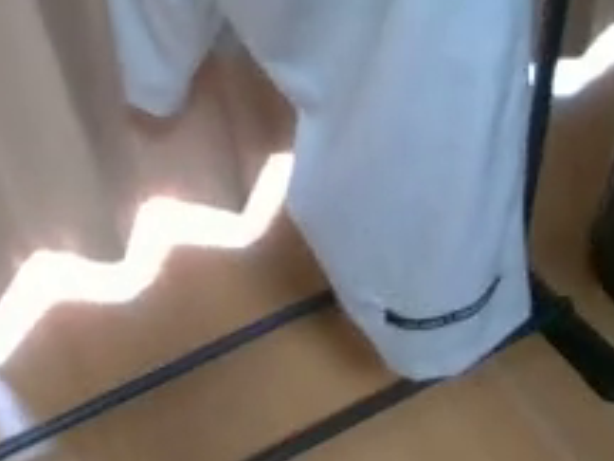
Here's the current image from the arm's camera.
distance camera to the point at <183, 81>: 37.0 inches
the point at <552, 354> range from camera: 43.7 inches
the point at <598, 214> depth value: 46.3 inches
distance the point at <183, 81> to the point at <52, 209>: 9.2 inches
the point at <552, 354>–the point at <183, 209> distance: 18.9 inches
